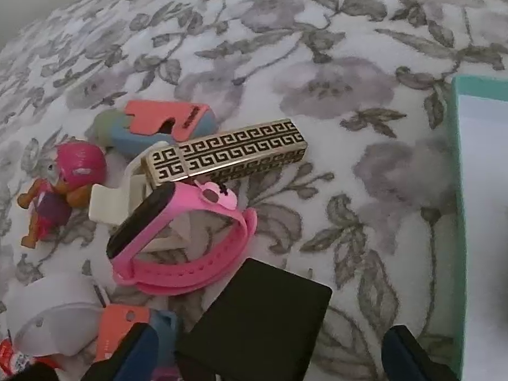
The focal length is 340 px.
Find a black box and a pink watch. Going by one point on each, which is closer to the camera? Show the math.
Black box: pixel (247, 352), depth ≈ 10.5 cm
Pink watch: pixel (170, 200), depth ≈ 12.7 cm
Compare the depths: 10.5 < 12.7
Answer: black box
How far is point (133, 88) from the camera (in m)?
0.248
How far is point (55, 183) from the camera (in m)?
0.190
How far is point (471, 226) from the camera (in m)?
0.138
